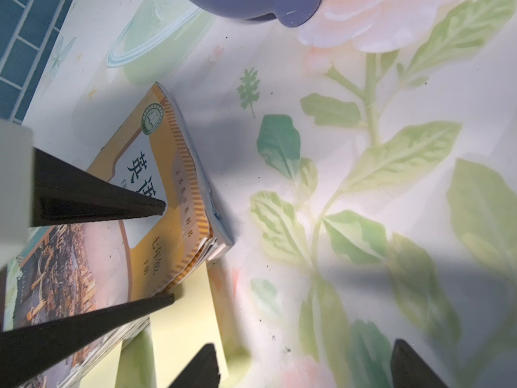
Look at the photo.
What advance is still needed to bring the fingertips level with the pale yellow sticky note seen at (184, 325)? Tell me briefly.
5.2 centimeters.
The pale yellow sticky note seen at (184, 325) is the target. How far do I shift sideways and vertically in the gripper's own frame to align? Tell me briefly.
Move the gripper 7.3 centimeters left and 5.2 centimeters down.
